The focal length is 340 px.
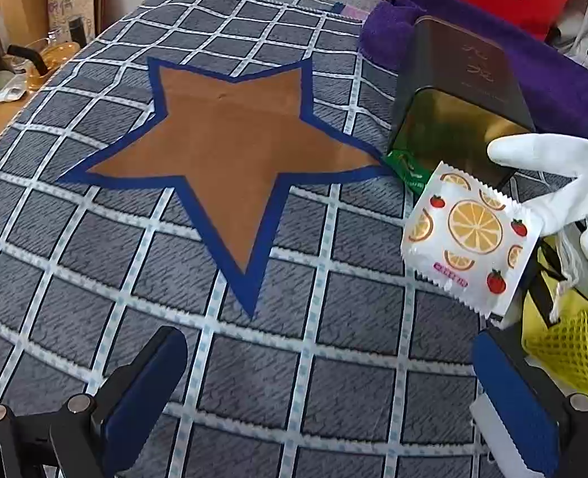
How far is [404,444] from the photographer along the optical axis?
122mm

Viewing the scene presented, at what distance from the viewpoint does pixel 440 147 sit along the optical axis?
0.182 m

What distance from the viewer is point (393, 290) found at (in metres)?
0.156

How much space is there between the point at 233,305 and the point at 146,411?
0.227 ft

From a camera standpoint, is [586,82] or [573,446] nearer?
[573,446]

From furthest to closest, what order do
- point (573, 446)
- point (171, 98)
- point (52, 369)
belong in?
point (171, 98) > point (52, 369) > point (573, 446)

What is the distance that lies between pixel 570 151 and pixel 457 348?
0.118 metres

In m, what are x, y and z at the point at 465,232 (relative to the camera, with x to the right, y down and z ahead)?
(0.079, -0.003, 0.144)

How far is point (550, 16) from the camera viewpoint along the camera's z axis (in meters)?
0.298

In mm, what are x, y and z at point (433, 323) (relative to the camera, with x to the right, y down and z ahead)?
(65, 41, 150)

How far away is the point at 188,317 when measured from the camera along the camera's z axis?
0.462ft

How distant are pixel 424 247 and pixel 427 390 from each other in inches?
2.59

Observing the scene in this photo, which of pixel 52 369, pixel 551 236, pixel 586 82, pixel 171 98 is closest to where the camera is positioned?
pixel 52 369

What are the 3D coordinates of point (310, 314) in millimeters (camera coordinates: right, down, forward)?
(7, 33, 147)

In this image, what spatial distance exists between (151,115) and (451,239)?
187 mm

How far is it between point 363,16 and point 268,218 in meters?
0.287

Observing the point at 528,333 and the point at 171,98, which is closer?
the point at 528,333

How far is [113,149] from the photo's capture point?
177 millimetres

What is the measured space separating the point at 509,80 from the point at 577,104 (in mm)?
281

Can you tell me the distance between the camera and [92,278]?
14.0 cm

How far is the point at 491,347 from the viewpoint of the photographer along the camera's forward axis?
0.091 meters

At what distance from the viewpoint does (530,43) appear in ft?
1.095
